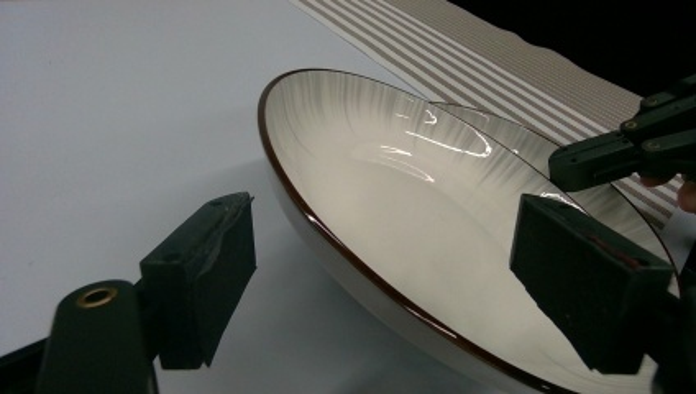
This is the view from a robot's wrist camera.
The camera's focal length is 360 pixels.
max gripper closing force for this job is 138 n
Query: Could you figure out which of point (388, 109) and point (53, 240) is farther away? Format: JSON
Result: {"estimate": "point (388, 109)"}
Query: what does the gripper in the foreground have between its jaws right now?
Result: its open jaws are on either side of a dish's rim, but they don't seem to be gripping it yet.
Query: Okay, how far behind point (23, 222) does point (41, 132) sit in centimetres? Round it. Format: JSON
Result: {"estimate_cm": 4}
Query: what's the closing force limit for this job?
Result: 138 n
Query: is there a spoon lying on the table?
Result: no, no spoon in view
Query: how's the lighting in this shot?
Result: it's a bit dim, with some bright glare on the shiny surface.
